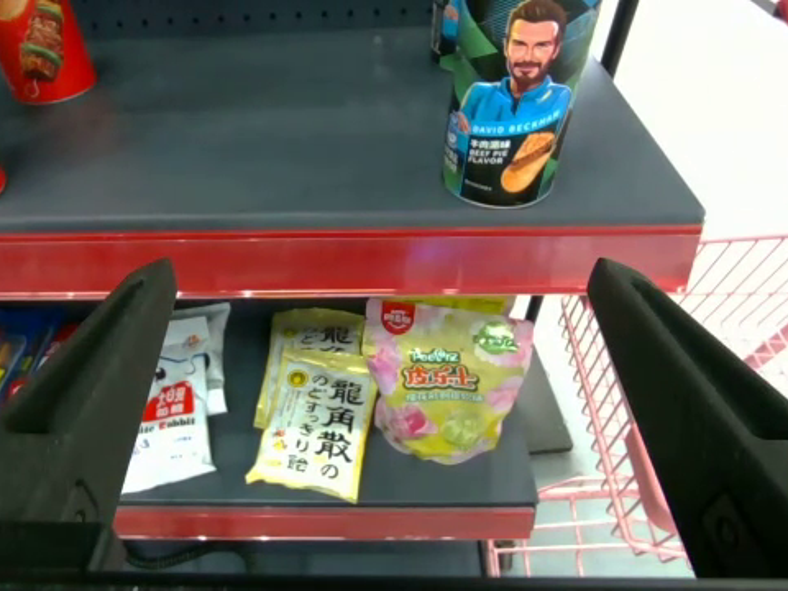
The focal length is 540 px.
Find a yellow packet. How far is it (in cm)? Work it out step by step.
Position in the image: (325, 403)
Edge pixels: (301, 489), (327, 353)
Span in the image = sqrt((327 - 301)^2 + (489 - 353)^2) = 138 px
True span ≈ 18.4 cm
Depth = focal length * true span / span in the image = 540 * 18.4 / 138 = 72.0 cm
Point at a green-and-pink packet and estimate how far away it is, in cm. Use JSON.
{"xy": [447, 378], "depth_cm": 60.7}
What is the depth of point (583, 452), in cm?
102.8
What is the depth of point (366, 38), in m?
0.505
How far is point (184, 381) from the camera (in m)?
0.703
